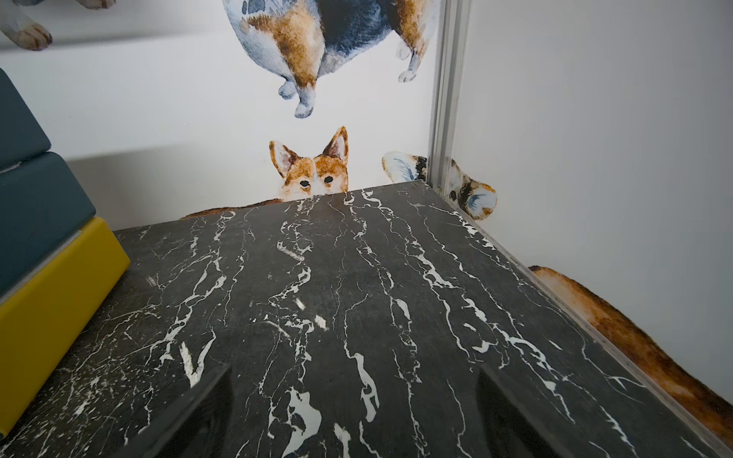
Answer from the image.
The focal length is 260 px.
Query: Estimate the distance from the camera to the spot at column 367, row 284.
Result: 30.1 centimetres
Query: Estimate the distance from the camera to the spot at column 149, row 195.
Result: 45.7 centimetres
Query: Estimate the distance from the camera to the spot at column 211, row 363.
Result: 23.6 centimetres
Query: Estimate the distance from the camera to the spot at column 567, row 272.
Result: 28.9 centimetres
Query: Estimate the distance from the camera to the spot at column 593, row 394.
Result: 19.6 centimetres
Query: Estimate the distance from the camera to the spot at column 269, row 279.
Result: 31.9 centimetres
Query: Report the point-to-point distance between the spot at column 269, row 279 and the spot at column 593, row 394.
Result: 32.0 centimetres
